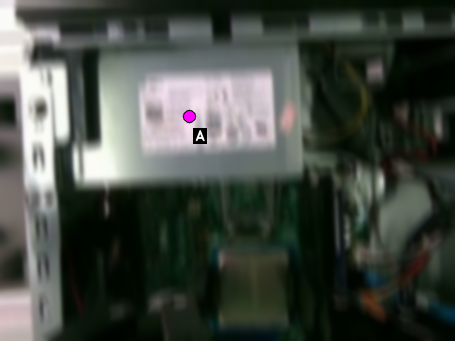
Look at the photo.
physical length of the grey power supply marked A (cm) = 11.4
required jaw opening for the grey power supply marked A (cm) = 7.9
